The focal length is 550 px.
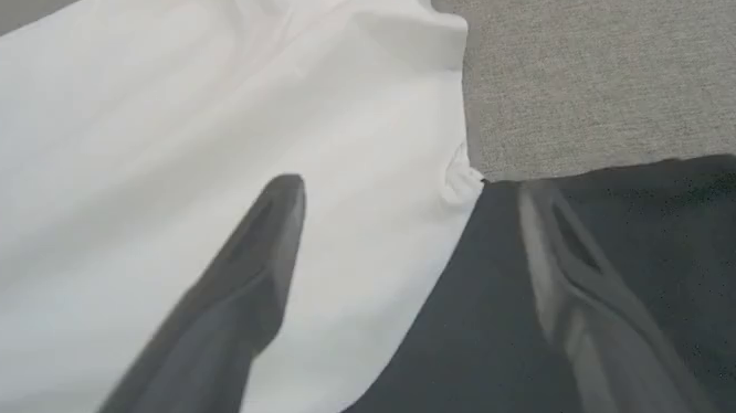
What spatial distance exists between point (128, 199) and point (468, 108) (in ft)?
0.476

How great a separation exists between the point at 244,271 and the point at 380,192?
12.7 cm

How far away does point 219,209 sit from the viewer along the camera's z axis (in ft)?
0.737

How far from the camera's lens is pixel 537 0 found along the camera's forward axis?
25.2cm

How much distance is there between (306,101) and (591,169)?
119mm

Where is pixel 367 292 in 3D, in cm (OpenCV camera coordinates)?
(0.0, 2.9, 19.0)

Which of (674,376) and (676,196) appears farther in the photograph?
(676,196)

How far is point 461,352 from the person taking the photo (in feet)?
0.567

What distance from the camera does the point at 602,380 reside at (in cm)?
7.3

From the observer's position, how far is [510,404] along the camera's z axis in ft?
0.534

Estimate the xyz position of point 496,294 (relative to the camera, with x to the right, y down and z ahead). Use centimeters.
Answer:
(4.3, 2.9, 18.1)

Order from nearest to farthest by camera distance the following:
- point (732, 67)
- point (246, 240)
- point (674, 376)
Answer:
point (674, 376)
point (246, 240)
point (732, 67)

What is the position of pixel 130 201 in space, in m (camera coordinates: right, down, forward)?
(-0.097, -0.002, 0.227)

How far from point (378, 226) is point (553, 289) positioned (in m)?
0.119

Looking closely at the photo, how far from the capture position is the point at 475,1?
0.855 ft

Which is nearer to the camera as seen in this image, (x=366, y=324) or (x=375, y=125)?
(x=366, y=324)

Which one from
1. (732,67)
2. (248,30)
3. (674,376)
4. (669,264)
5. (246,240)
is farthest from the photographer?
(248,30)

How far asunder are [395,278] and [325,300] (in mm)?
25

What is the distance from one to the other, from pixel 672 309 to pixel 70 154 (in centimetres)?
24.8

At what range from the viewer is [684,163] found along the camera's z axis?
0.186m

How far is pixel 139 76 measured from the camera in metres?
0.268

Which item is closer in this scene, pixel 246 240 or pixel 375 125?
pixel 246 240

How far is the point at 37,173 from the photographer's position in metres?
0.245
